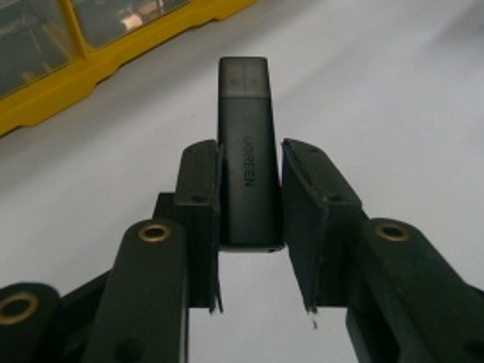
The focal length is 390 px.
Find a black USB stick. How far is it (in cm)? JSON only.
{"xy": [245, 151], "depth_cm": 9.6}
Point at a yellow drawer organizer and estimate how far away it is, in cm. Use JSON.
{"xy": [11, 52], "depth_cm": 25.3}
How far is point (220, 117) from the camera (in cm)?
10.0
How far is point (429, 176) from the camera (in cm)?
26.0
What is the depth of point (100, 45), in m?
0.30
